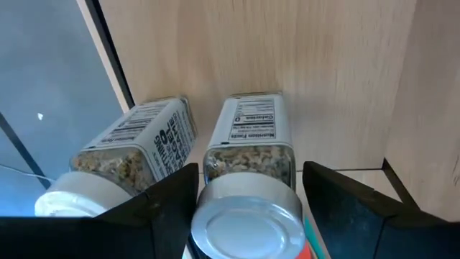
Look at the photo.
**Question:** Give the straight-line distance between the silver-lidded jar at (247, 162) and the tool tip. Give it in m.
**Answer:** Distance is 0.008 meters.

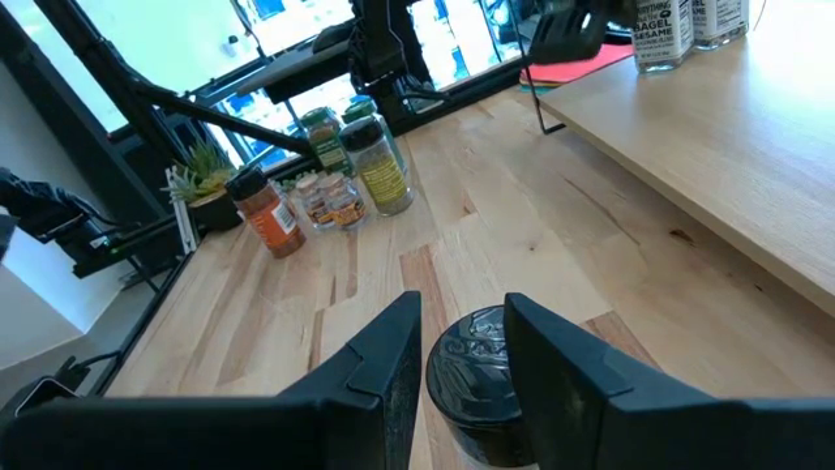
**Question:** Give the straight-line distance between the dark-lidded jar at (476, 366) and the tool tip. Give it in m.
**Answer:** Distance is 0.026 meters.

